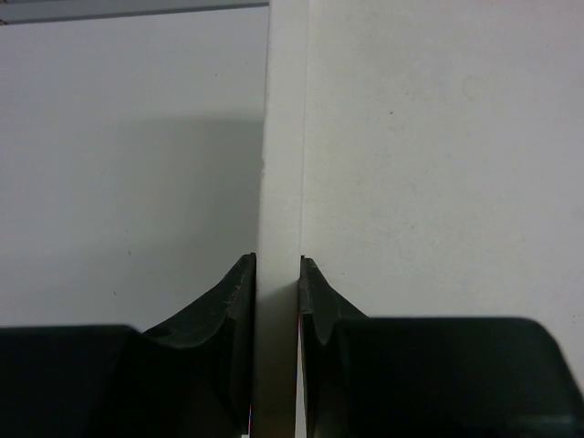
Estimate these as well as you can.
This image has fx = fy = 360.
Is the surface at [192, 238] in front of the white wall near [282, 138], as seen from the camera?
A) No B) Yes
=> A
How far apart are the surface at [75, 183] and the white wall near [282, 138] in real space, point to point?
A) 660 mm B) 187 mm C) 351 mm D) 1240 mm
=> C
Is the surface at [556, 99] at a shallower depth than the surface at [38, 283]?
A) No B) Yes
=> B
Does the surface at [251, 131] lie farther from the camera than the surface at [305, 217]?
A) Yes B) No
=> A
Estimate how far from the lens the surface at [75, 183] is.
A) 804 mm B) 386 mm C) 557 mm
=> B
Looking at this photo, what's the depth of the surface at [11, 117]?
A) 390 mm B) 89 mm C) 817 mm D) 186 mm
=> A
